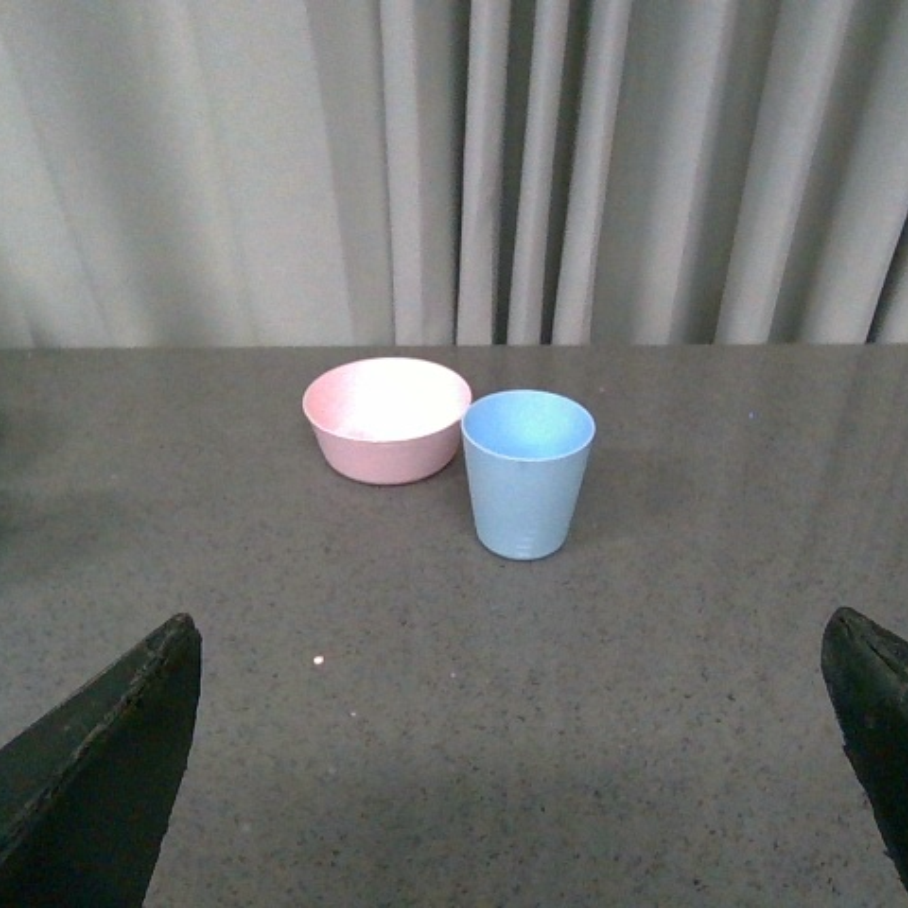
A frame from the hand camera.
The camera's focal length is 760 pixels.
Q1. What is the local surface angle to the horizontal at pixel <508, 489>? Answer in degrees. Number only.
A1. 82

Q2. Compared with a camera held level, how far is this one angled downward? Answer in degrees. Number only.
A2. 33

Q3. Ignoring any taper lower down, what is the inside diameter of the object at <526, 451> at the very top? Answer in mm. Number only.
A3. 70

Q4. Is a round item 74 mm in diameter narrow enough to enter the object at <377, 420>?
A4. Yes.

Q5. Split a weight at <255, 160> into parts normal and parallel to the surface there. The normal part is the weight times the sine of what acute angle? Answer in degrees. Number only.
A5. 5

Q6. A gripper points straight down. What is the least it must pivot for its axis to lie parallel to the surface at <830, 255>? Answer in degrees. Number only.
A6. 5

